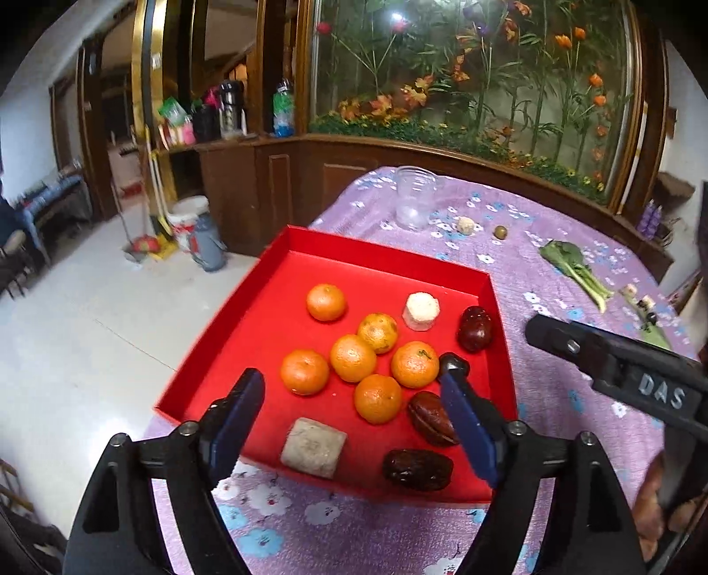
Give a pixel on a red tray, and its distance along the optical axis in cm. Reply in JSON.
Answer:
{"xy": [381, 252], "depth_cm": 29.1}

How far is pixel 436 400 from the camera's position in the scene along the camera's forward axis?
16.9cm

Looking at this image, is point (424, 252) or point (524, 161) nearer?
point (424, 252)

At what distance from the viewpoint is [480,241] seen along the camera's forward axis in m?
0.40

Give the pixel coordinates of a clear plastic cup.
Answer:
(415, 199)

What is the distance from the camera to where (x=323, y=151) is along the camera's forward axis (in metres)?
1.25

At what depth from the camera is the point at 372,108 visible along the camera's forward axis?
110.1cm

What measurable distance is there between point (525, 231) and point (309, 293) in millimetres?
469

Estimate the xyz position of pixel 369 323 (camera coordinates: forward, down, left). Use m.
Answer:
(0.212, 0.020, -0.012)

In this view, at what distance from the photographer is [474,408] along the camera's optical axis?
82mm

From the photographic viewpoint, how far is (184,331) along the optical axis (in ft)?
3.88

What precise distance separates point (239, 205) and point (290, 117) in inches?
22.88

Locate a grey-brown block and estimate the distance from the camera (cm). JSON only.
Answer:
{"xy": [314, 448], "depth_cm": 12.8}

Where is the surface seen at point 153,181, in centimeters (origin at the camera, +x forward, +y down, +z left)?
(140.0, -81.8, 140.2)

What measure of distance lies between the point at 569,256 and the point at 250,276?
0.49 metres

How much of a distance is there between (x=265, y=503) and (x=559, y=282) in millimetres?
443

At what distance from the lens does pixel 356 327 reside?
0.24 metres

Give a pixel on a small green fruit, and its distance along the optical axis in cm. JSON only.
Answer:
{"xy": [500, 231], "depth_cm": 41.4}

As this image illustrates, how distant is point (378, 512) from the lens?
0.13m

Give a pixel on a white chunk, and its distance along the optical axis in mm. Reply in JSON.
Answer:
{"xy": [421, 311], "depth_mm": 236}

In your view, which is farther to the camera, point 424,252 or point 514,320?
point 424,252

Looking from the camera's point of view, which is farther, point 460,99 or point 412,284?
point 460,99
